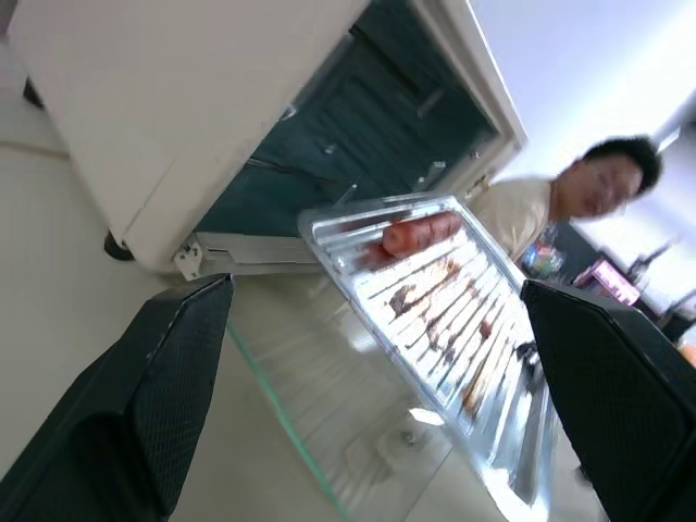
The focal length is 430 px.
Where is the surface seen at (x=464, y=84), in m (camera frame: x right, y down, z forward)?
(0.074, -0.112, 0.267)

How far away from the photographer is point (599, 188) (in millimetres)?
975

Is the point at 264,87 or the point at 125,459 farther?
the point at 264,87

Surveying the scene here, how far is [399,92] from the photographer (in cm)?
43.3

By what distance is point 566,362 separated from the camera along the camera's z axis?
0.083 metres

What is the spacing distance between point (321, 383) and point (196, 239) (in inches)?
5.05

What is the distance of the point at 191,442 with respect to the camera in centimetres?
7.6

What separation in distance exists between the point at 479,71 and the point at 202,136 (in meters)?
0.163

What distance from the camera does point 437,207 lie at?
0.369m

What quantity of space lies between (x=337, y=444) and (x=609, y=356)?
0.208 meters

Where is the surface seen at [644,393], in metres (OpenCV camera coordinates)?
(0.044, 0.019, 0.062)

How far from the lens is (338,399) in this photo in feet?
0.920

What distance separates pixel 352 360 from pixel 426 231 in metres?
0.115

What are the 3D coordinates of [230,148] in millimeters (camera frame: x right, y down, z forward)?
(-49, -48, 180)

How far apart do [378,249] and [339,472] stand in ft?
0.419

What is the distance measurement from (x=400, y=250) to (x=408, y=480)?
0.146m

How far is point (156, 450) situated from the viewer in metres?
0.064

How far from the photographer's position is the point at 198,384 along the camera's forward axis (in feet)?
0.261

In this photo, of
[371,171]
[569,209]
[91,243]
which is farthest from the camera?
[569,209]

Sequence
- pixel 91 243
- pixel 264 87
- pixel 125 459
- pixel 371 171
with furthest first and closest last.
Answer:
1. pixel 371 171
2. pixel 91 243
3. pixel 264 87
4. pixel 125 459

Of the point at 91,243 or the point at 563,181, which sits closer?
the point at 91,243

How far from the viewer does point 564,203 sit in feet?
3.353
